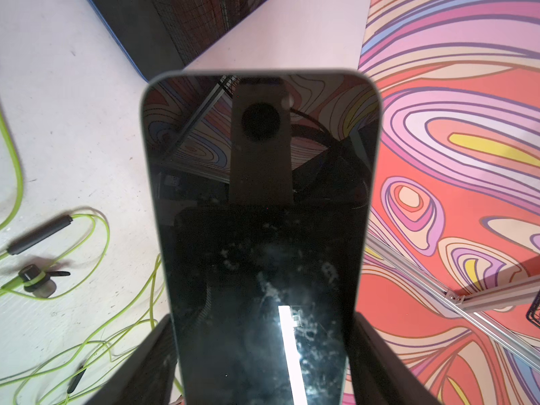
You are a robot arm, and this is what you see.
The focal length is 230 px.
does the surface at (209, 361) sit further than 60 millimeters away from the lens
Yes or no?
Yes

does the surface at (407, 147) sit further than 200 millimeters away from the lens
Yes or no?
Yes

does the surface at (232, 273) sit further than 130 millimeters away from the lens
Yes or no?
No

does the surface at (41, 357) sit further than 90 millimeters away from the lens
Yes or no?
Yes

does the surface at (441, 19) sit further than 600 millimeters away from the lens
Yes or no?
No

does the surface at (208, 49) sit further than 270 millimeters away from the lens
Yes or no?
No

